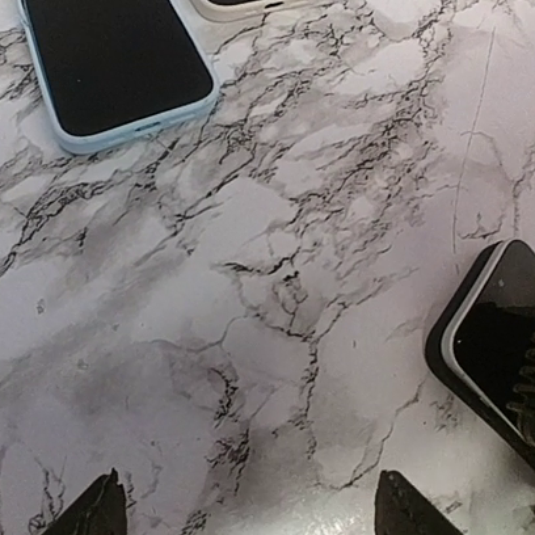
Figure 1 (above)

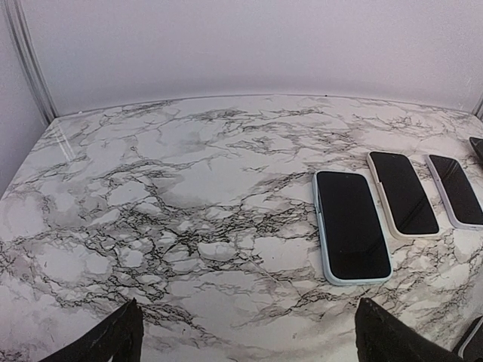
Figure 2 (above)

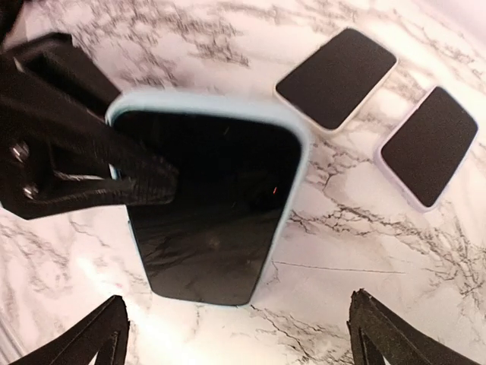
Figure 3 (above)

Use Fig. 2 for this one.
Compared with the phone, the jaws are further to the left in the image.
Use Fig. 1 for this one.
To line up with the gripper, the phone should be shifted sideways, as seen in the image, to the right.
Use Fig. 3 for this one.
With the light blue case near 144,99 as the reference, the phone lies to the right in the picture.
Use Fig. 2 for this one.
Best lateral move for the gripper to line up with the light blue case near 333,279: right.
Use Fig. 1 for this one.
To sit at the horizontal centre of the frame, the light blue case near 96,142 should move right.
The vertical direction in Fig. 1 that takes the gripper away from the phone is down.
